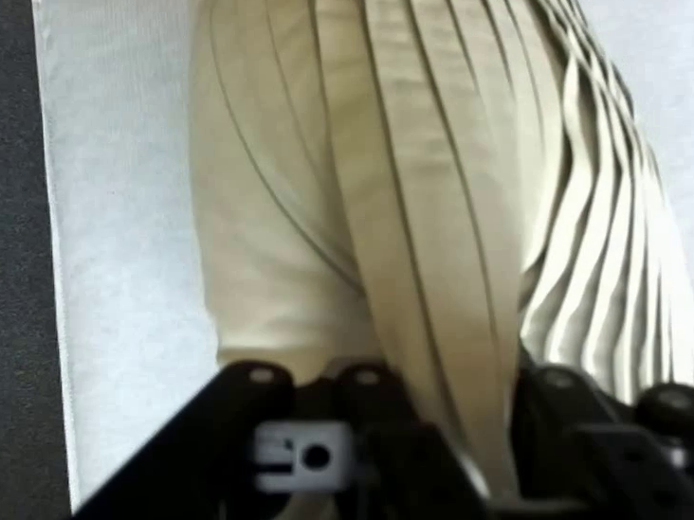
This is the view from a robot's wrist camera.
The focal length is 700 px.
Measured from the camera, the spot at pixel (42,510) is 98.3 cm away.
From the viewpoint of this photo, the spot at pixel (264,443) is 10.7 cm away.
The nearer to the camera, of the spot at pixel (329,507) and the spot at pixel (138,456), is the spot at pixel (138,456).
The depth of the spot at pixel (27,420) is 99.0 cm.
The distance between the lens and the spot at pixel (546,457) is 12.5 cm.
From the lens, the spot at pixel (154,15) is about 51.2 cm away.
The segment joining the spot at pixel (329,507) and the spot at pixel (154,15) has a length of 47.1 cm.
